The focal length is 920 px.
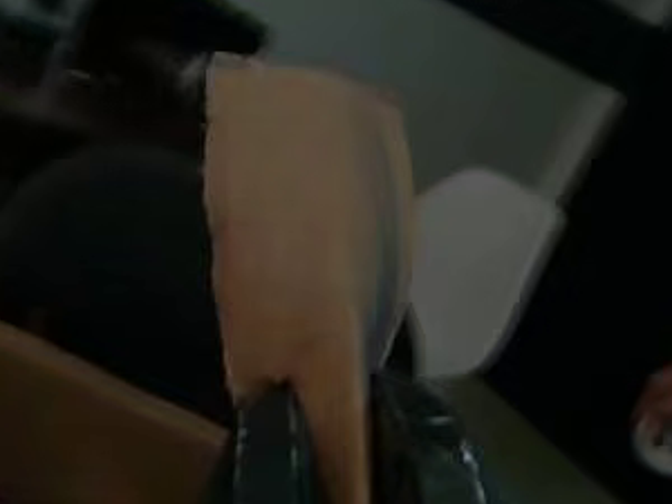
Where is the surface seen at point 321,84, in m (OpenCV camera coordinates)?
(-0.002, -0.025, 0.140)

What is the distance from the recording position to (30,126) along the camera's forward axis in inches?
35.17

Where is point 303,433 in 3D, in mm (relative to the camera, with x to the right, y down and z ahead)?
(-3, 18, 90)

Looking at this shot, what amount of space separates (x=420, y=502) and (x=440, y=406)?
1.3 centimetres

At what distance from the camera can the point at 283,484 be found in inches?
3.22

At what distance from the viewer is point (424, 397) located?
3.60 inches

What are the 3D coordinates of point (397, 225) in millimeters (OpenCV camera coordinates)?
(8, -4, 126)

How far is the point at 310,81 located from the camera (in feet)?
0.460

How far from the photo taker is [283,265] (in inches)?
4.61

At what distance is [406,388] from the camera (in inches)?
3.66

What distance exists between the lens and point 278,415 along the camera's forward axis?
92 millimetres

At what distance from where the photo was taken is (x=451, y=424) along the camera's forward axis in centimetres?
8.7

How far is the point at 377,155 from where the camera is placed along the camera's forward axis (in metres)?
0.132
